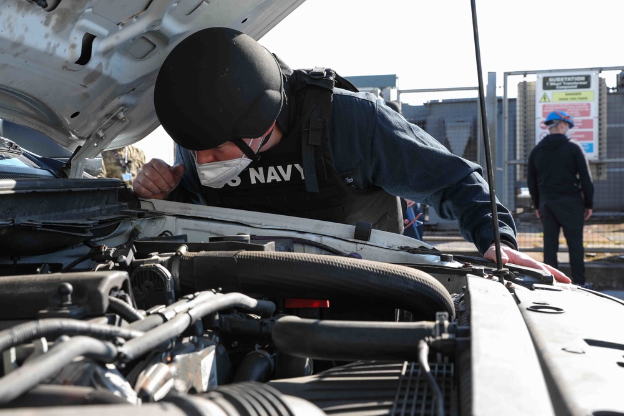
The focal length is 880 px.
### Please work out how wide the black tactical vest is. (Unit: cm)
~40 centimetres

### Give me the range from the camera to the man leaning over engine bay at (304, 146). (Unit: cm)
~184 centimetres

### Camera distance of the white face mask? (Unit: cm)
~175 centimetres

### Any idea how wide the black ballistic helmet is? (Unit: cm)
~24 centimetres

